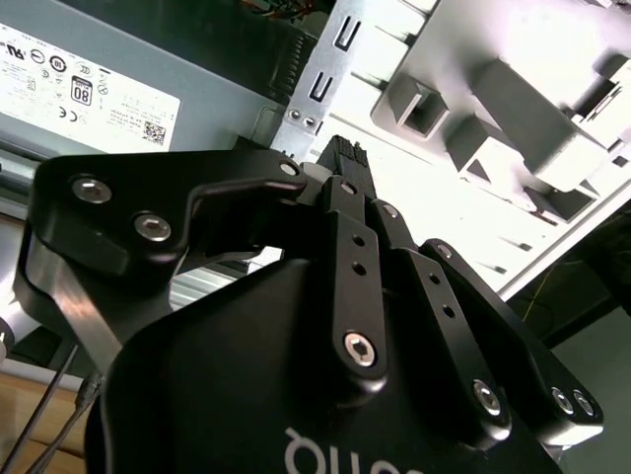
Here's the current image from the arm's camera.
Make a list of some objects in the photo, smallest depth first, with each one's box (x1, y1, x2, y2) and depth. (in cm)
black cable: [0, 346, 78, 474]; 44.5 cm
black cable: [515, 297, 556, 337]; 175.5 cm

